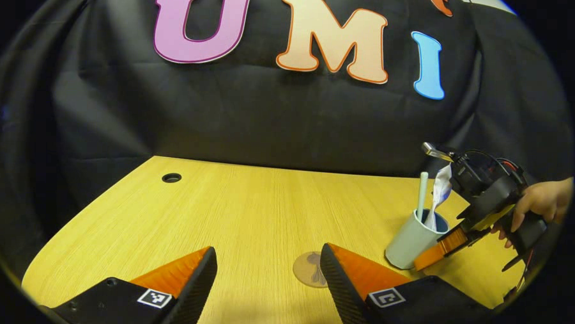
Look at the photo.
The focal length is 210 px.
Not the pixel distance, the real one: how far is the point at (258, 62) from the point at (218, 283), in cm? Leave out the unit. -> 54.2
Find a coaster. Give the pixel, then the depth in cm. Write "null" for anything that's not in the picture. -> (312, 268), 26.7 cm
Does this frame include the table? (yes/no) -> Yes
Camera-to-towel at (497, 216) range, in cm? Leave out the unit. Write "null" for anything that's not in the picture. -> null
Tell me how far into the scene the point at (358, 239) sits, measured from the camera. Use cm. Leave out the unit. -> 34.4
